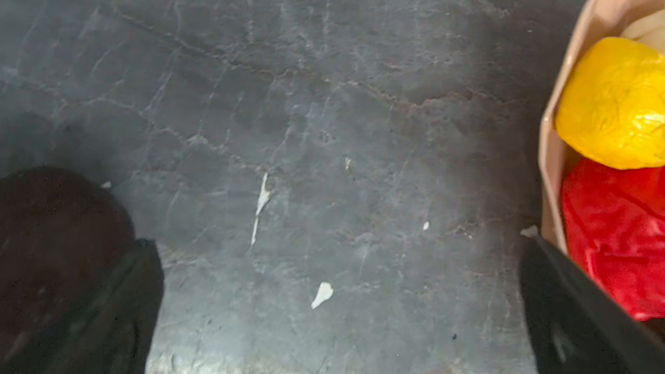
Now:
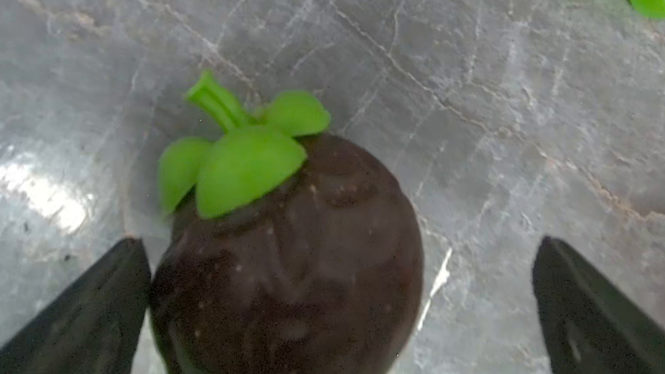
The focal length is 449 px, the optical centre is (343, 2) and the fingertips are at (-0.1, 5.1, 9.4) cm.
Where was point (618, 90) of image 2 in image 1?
[377, 16]
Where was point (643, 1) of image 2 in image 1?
out of view
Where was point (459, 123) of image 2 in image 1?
[250, 75]
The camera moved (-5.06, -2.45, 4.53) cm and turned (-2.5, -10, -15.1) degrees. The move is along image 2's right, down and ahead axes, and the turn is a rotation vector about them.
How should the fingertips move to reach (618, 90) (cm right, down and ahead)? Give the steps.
Match in image 1: (377, 16)
Lens distortion: small
Corrected for the turn = (377, 16) rotated by (2.5, 10, 15.1) degrees = (454, 16)
Shift in x = 454 − 618 = -164 px
Pixels from centre = 454 − 343 = 111 px
Depth = (focal length × move right − pixels from centre × move ahead) ÷ shift = (449 × (-5.06) − 111 × 4.53) ÷ (-164) = (-2271.94 − 502.83) ÷ (-164) = -2774.77 ÷ (-164) = 16.9 cm
Right of the camera ≈ 10.3 cm
Down from the camera ≈ 3.1 cm
From the fingertips = (right, down, depth) − fingertips = (10.3, 3.1, 16.9) − (-0.1, 5.1, 9.4) = (10.4, -2.0, 7.5) cm
Would the fingertips close on that exact spot? no
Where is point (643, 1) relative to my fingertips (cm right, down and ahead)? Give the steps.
Match in image 1: out of view, so can't triangulate
Depth ≈ 16.2 cm
Right of the camera = (x − centre x) × depth ÷ focal length = (643 − 343) × 16.2 ÷ 449 = 10.8 cm
Down from the camera = (y − centre y) × depth ÷ focal length = (1 − 2) × 16.2 ÷ 449 = 0.0 cm
From the fingertips = (right, down, depth) − fingertips = (10.8, 0.0, 16.2) − (-0.1, 5.1, 9.4) = (10.9, -5.1, 6.8) cm
Would the fingertips close on that exact spot? no
